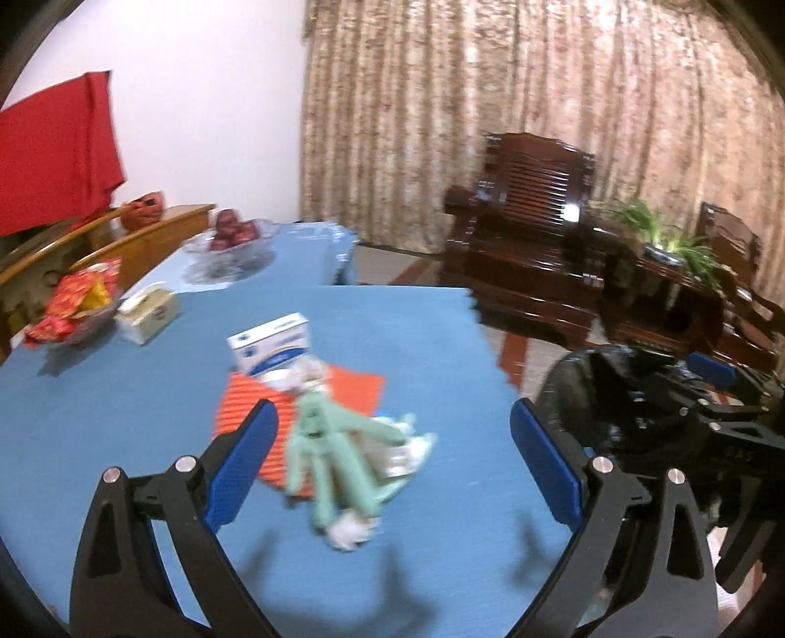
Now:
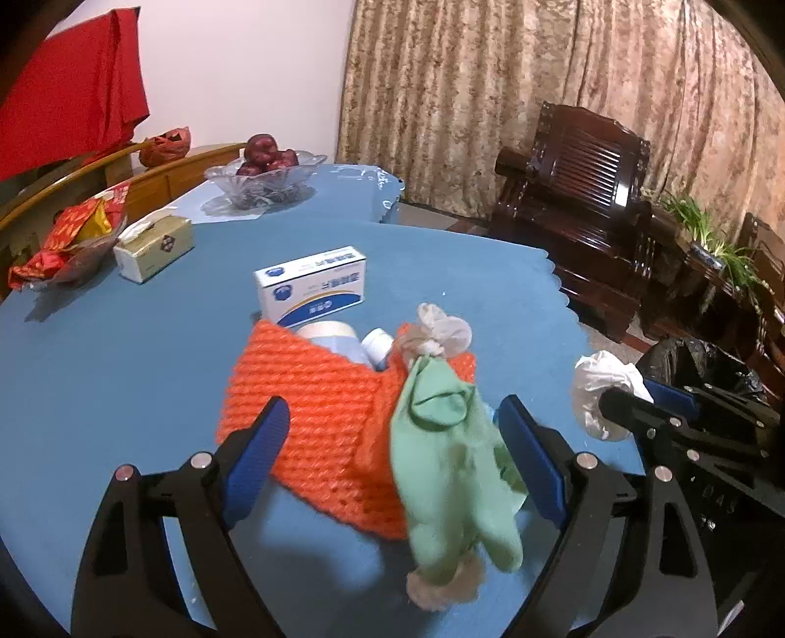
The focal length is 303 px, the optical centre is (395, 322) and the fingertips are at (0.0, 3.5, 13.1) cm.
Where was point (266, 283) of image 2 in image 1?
[237, 346]
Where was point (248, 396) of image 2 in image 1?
[230, 419]
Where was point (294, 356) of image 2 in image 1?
[256, 393]
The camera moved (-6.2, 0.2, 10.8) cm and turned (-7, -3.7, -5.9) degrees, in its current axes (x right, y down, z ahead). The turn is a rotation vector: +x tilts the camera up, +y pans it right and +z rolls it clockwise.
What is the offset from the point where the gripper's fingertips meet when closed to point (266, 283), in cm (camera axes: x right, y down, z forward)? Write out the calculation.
Match in image 1: (237, 346)
Lens distortion: too large to triangulate
Estimated depth: about 23.6 cm
Right of the camera: about -10.9 cm
Down from the camera: about -3.2 cm
Offset = (right, down, depth) - fingertips = (-10.9, -3.2, 23.6) - (0.0, 3.5, 13.1) = (-10.9, -6.7, 10.5) cm
If I closed now, would that point be between the fingertips? no
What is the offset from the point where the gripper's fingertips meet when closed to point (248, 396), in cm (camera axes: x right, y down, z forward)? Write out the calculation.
Match in image 1: (230, 419)
Lens distortion: too large to triangulate
Estimated depth: about 16.8 cm
Right of the camera: about -9.2 cm
Down from the camera: about 4.7 cm
Offset = (right, down, depth) - fingertips = (-9.2, 4.7, 16.8) - (0.0, 3.5, 13.1) = (-9.2, 1.2, 3.7) cm
If I closed now, would that point be between the fingertips? no
